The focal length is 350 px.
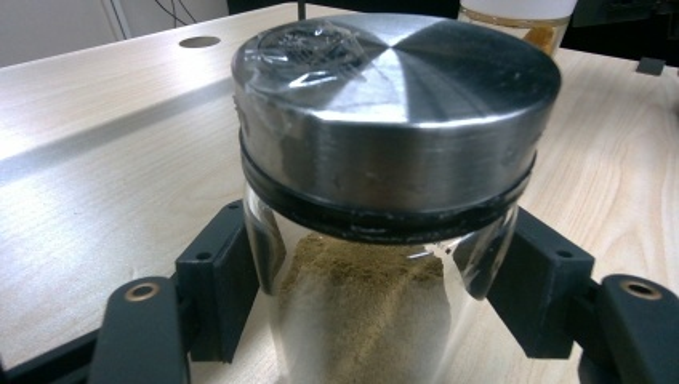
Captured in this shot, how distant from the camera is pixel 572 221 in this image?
232 millimetres

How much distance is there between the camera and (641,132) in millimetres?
334

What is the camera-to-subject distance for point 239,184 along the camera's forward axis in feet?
0.858

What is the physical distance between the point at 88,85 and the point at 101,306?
34.3 centimetres

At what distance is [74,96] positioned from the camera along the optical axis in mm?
384

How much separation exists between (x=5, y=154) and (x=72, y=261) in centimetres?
17.0

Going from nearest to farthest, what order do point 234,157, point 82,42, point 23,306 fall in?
point 23,306
point 234,157
point 82,42

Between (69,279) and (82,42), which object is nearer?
(69,279)

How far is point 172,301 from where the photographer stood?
6.2 cm

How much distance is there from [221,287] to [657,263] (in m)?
0.252

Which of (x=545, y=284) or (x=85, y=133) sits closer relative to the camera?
(x=545, y=284)

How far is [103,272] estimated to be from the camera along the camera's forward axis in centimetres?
19.6

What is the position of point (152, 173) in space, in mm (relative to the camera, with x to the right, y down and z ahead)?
(-146, -15, 272)

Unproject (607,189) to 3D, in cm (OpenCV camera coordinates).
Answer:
(20.4, -0.2, 26.2)

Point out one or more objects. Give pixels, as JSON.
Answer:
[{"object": "metal lid", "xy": [385, 240]}]

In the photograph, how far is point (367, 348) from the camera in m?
0.074

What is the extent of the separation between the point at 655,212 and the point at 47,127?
0.514 m

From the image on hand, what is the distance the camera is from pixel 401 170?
0.170ft
